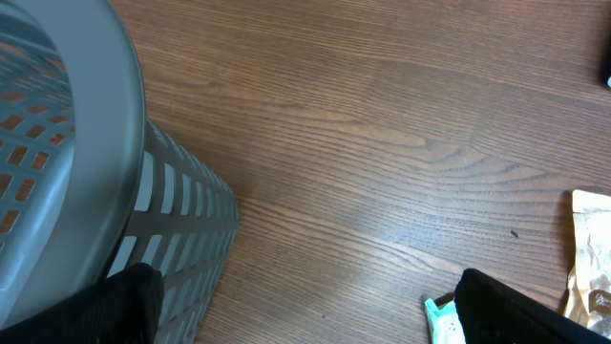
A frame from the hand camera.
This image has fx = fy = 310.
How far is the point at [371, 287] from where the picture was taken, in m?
0.330m
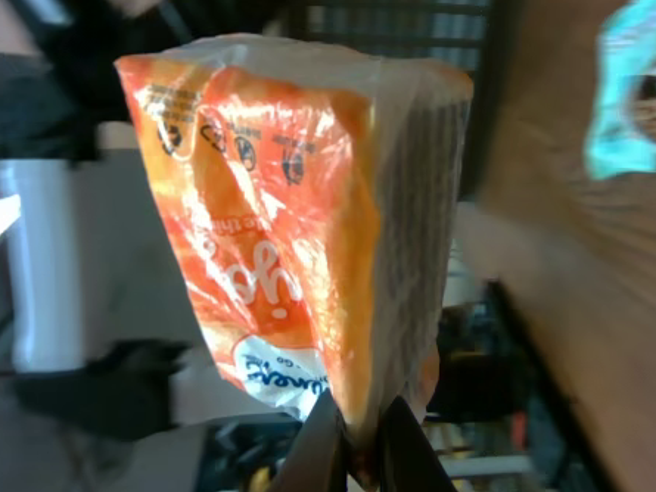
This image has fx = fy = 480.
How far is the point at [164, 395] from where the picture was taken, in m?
0.439m
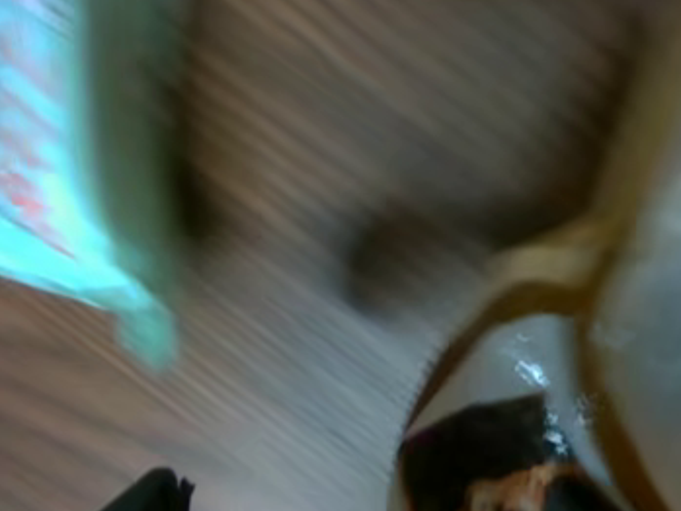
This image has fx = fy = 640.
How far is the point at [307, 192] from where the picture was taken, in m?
0.118m
